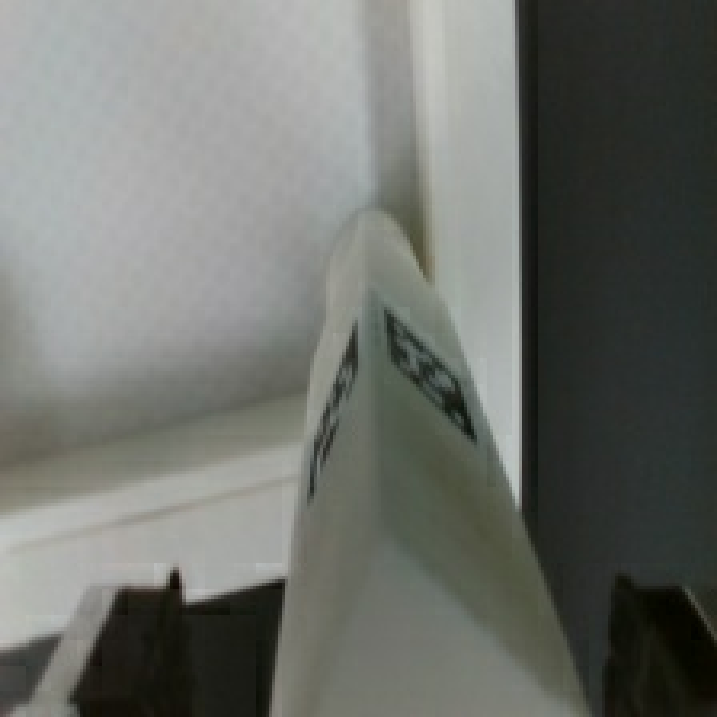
* **farther from camera (the point at (635, 369) vs the point at (120, 46)):** The point at (635, 369)
* **farther of the point at (590, 382) and the point at (193, 174):** The point at (590, 382)
* **estimated 3D distance, the point at (539, 72) to the point at (590, 382):** 7 centimetres
* **sensor-to-point at (158, 356) distance:** 18 centimetres
* **the point at (171, 420) depth value:** 19 centimetres
